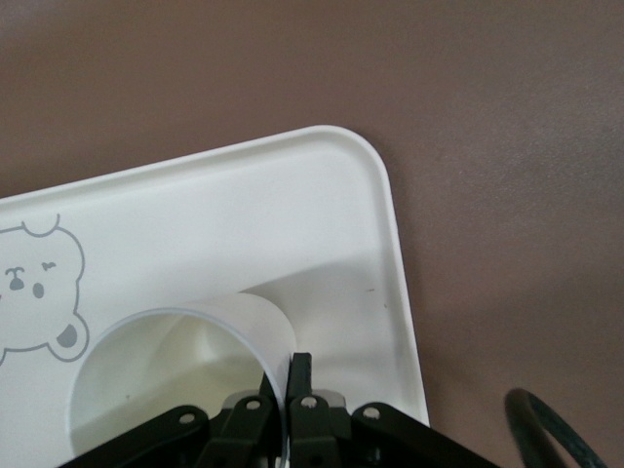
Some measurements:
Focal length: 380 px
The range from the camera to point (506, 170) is 0.176 meters.
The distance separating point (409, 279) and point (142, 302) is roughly 0.142 meters.
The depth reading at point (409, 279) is 0.184 meters.
